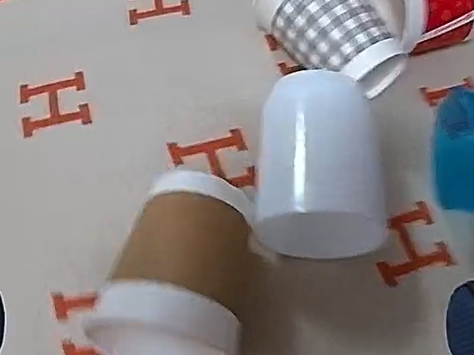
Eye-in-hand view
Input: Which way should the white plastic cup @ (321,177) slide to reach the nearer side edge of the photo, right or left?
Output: right
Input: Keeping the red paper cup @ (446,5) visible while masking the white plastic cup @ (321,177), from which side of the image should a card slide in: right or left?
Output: left
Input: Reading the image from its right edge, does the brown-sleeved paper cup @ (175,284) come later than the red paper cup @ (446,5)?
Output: yes
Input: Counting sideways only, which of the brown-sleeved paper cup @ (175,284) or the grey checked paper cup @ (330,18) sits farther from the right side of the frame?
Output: the brown-sleeved paper cup
